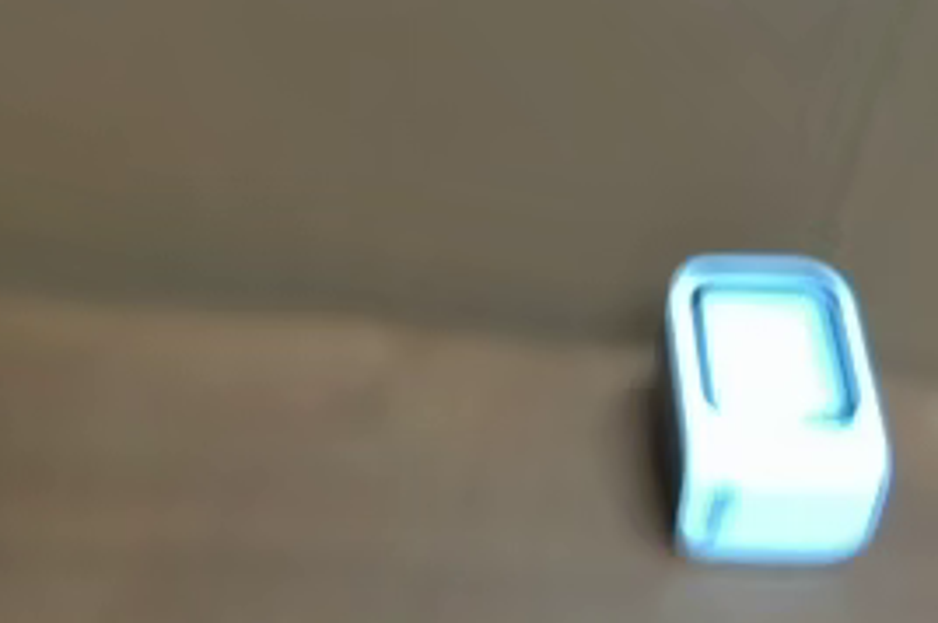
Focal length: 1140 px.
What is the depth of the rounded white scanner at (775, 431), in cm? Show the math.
Physical size ≈ 14.9 cm
Endpoints: (775, 257), (775, 561)
Apparent size = 561 - 257 = 304 px
Depth = focal length × physical size / apparent size = 1140 × 14.9 / 304 = 55.9 cm
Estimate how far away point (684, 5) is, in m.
0.54
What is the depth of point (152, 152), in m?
0.64
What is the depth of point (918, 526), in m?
0.56
